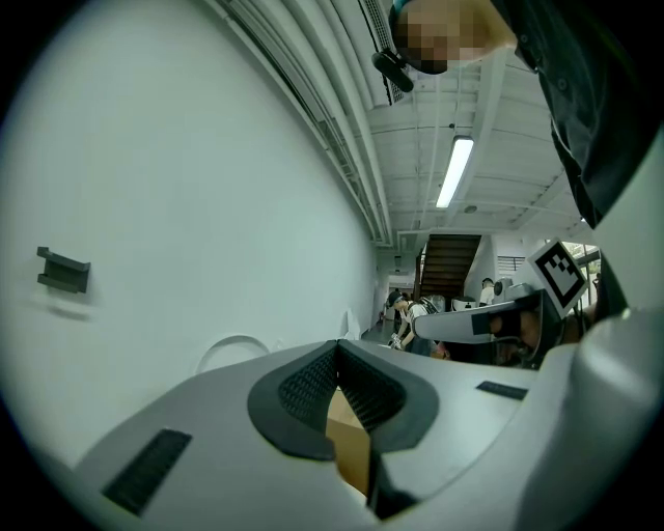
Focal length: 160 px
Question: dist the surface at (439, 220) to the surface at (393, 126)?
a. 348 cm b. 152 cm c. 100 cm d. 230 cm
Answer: d

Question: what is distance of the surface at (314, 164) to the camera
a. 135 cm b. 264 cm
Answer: a

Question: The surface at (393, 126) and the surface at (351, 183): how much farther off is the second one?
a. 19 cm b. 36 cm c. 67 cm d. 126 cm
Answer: c

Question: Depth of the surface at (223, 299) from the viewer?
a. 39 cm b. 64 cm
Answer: b

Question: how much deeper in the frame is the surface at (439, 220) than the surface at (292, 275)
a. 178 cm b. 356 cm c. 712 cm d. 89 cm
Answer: a

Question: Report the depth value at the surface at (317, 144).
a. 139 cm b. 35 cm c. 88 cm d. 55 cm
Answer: a

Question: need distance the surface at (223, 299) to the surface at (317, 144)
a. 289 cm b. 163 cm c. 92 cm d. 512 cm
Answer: b

